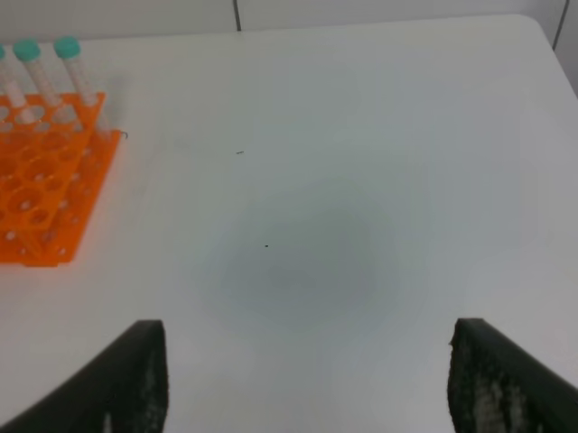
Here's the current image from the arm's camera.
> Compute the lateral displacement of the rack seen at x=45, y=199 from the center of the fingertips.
187 mm to the left
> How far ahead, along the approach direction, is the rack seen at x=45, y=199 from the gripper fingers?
around 317 mm
